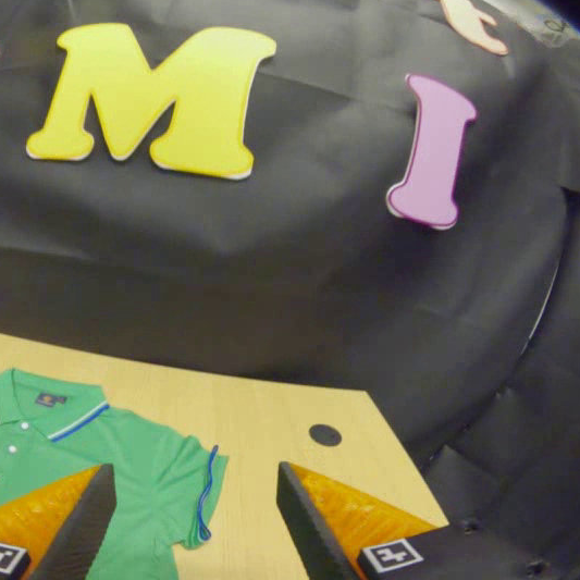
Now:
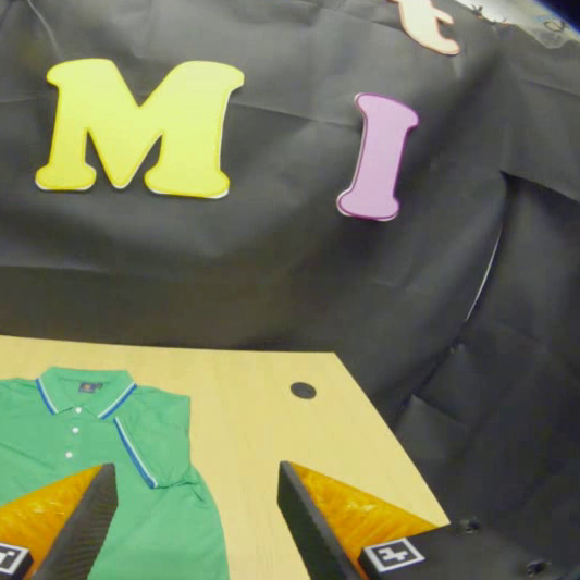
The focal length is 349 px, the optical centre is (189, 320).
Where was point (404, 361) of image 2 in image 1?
[445, 408]
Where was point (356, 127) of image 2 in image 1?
[408, 112]
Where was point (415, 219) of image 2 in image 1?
[471, 235]
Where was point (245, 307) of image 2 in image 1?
[262, 322]
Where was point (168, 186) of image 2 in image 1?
[177, 160]
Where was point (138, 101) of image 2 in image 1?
[152, 65]
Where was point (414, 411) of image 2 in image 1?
[444, 462]
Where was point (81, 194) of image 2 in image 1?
[75, 165]
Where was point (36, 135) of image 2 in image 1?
[37, 100]
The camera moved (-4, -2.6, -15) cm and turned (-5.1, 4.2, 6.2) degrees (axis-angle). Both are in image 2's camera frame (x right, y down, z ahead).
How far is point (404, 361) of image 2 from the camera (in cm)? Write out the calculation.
In image 1: (445, 408)
Lens distortion: too large to triangulate
Depth by eye ≈ 80.0 cm
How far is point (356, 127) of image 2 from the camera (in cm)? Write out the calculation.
In image 1: (408, 112)
Lens distortion: too large to triangulate
Depth by eye ≈ 52.5 cm
